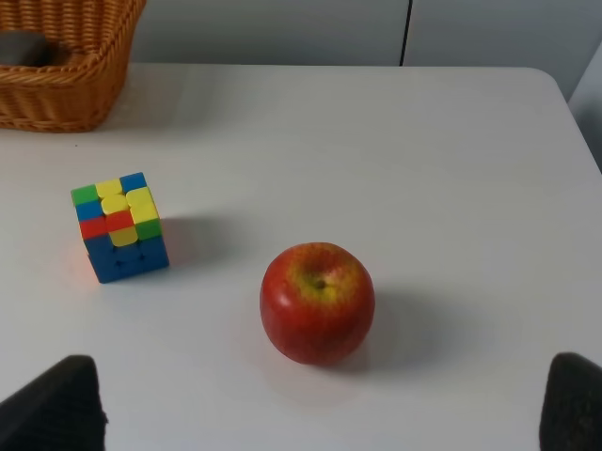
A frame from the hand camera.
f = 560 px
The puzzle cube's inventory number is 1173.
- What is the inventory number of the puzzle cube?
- 1173
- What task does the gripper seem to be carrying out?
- Reaching to pick up an apple
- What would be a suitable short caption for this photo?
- Apple and puzzle cube on a white table
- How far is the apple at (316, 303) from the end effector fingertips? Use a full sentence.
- Measured from the fingertips, the apple at (316, 303) is 23.1 cm away.
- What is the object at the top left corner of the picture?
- It is a brown woven basket.
